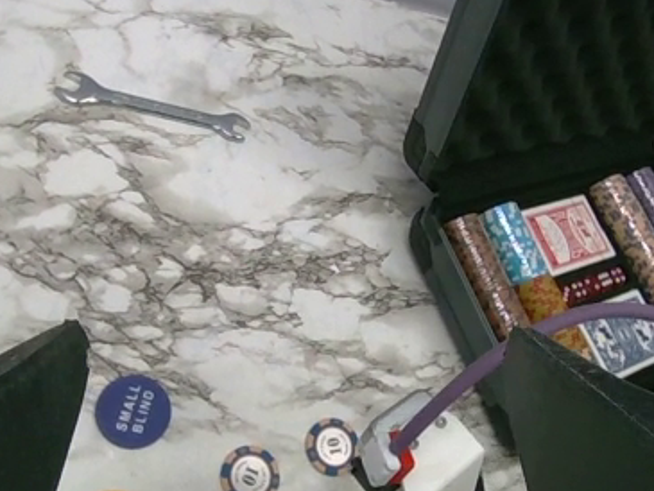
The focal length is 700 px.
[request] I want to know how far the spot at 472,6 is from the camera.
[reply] 18.5 in
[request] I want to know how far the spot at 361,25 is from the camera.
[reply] 27.3 in
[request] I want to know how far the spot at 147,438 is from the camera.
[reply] 17.6 in
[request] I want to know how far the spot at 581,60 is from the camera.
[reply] 22.6 in
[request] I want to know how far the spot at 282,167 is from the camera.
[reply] 22.9 in
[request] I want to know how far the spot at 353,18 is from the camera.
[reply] 27.3 in
